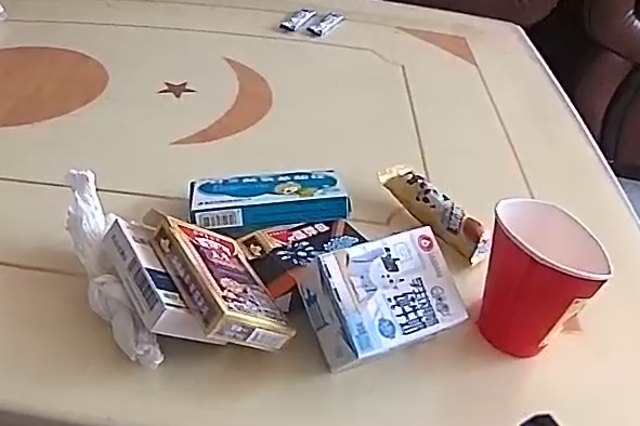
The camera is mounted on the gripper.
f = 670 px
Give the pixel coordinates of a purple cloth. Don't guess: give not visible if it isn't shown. not visible
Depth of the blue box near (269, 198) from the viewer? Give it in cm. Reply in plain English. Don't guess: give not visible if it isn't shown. The photo places the blue box near (269, 198) at a depth of 46.9 centimeters.
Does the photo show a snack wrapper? yes
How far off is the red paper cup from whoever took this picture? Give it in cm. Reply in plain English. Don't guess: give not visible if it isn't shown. The camera sees the red paper cup at a depth of 36.8 centimeters.
